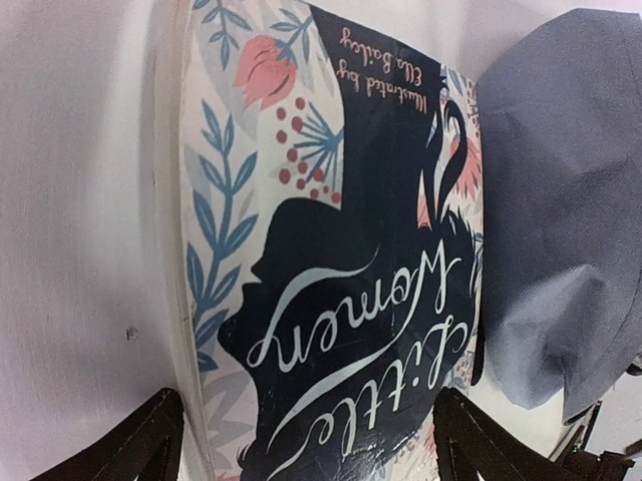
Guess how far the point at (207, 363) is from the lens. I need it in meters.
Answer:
0.069m.
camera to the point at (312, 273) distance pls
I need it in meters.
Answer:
It's roughly 0.087m from the lens.
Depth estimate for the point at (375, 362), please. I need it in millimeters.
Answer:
Estimated at 106mm.
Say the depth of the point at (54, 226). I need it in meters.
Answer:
It's 0.076m away.
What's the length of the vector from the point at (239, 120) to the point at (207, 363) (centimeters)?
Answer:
Just about 5.3cm.
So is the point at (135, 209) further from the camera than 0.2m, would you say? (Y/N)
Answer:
N
